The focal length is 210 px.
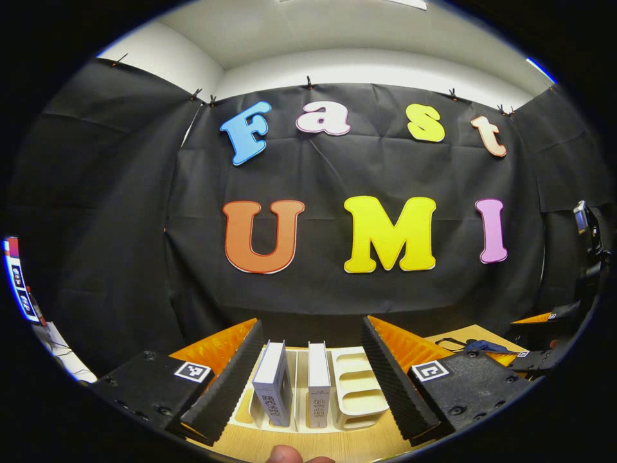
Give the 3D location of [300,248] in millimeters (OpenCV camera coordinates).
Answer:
(-26, 61, 642)

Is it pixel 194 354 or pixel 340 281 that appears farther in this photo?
pixel 340 281

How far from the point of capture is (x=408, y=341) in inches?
3.48

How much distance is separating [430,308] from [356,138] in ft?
2.456

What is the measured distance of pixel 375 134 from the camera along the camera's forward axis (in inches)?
24.54

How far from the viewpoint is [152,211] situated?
581mm

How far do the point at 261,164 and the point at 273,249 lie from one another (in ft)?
1.082

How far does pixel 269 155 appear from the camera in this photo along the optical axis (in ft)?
2.153

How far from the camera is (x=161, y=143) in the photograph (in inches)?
22.03

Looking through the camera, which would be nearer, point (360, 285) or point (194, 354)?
point (194, 354)

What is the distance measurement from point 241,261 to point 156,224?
0.375 metres

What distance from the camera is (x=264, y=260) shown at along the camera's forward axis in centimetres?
64.8

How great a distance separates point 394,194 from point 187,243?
2.448 feet

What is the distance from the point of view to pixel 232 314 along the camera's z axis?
26.57 inches

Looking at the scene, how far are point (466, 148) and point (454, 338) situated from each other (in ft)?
2.817

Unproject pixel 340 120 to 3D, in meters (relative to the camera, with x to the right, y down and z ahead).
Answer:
(0.113, -0.458, 0.634)

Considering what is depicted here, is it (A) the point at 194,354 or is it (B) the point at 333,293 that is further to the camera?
(B) the point at 333,293

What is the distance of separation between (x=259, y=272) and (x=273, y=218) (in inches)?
8.05

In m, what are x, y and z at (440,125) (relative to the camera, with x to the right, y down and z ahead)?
(0.540, -0.504, 0.604)

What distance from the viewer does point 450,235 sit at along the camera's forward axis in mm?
602

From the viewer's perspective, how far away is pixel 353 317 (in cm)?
63.6
